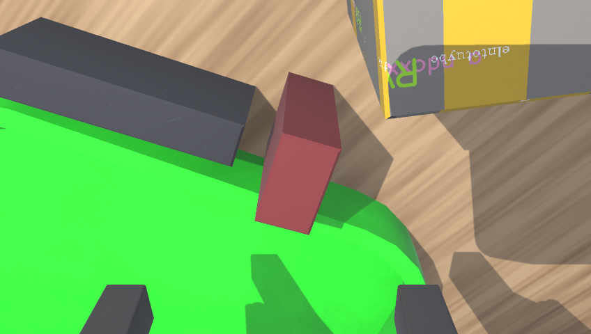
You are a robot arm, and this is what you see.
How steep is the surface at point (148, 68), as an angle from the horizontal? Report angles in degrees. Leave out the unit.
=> 90
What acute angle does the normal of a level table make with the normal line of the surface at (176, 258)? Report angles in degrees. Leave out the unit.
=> 0
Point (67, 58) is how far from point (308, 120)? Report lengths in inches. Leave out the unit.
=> 2.9
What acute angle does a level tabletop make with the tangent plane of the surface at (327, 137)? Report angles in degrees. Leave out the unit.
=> 90
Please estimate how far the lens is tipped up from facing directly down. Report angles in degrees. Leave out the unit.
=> 28
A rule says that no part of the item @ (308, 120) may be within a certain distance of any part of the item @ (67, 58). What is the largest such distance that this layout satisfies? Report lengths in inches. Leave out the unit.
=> 0.4
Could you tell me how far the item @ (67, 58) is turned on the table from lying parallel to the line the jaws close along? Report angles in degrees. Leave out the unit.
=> 20
